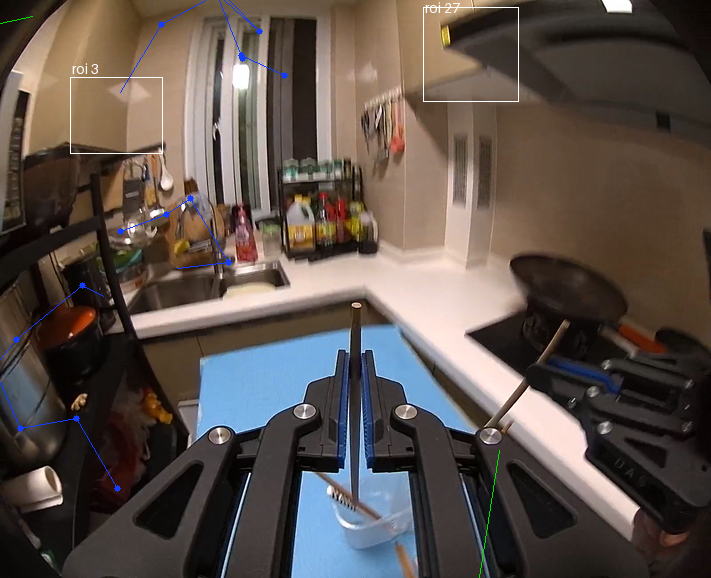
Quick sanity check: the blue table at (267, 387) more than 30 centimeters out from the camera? yes
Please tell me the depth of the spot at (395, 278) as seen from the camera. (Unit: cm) 98.4 centimeters
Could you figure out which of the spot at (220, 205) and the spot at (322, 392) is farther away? the spot at (220, 205)
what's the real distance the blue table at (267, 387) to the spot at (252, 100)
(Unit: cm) 135.1 centimeters
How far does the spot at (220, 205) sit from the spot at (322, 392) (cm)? 140.8 centimeters
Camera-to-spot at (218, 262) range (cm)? 112.0 centimeters
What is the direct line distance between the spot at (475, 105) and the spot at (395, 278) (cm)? 76.1 centimeters
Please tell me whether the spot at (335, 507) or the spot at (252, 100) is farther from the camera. the spot at (252, 100)
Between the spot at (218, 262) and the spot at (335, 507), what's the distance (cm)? 109.6 centimeters
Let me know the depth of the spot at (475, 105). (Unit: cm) 80.1 centimeters
